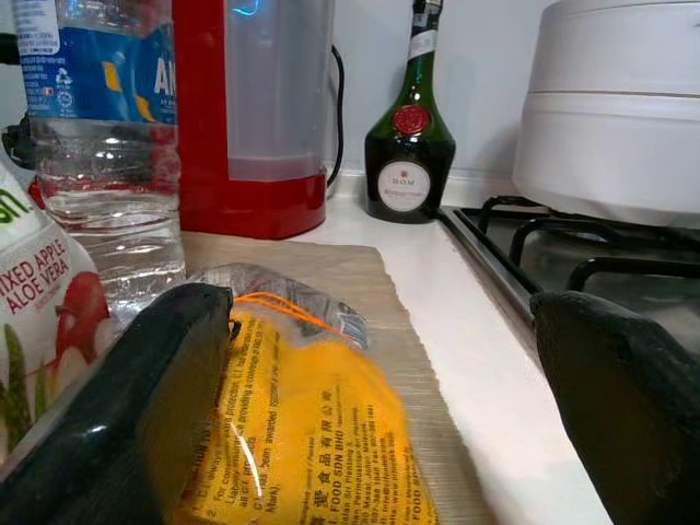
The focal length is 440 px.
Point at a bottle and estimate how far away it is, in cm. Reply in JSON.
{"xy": [409, 147], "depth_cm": 46.9}
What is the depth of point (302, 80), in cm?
37.2
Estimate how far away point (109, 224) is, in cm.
19.8
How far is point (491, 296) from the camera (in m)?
0.316
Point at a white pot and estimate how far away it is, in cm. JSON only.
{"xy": [616, 158], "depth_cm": 33.8}
